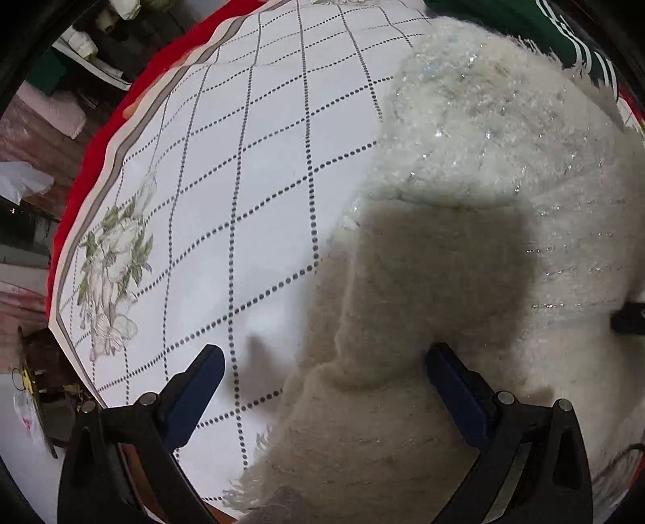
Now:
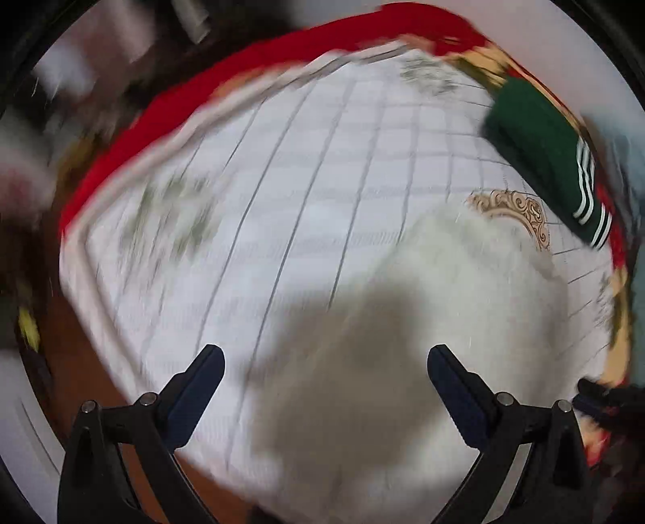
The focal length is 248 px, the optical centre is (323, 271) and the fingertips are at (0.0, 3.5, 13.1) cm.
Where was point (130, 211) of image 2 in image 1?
[80, 270]
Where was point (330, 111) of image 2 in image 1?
[242, 62]
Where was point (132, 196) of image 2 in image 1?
[79, 256]
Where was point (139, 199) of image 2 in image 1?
[86, 254]
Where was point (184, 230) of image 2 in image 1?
[125, 261]
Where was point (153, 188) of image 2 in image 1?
[93, 236]
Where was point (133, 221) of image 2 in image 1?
[84, 279]
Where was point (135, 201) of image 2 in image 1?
[81, 259]
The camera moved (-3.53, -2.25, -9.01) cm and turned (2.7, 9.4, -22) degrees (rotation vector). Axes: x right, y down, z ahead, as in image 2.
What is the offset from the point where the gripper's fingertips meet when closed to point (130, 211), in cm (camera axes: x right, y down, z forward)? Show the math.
In image 1: (80, 270)
Lens distortion: too large to triangulate
Estimated depth ≈ 21.4 cm
Right of the camera ≈ -22.1 cm
Down from the camera ≈ -6.9 cm
Offset = (right, down, depth) − fingertips = (-22.1, -6.9, 21.4) − (0.0, 3.5, 13.1) = (-22.1, -10.4, 8.3) cm
Would the fingertips close on that exact spot? no
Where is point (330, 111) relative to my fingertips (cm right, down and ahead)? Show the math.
In image 1: (242, 62)
Lens distortion: too large to triangulate
Estimated depth ≈ 26.2 cm
Right of the camera ≈ 0.9 cm
Down from the camera ≈ -20.1 cm
Offset = (right, down, depth) − fingertips = (0.9, -20.1, 26.2) − (0.0, 3.5, 13.1) = (0.9, -23.6, 13.1) cm
Would the fingertips close on that exact spot? no
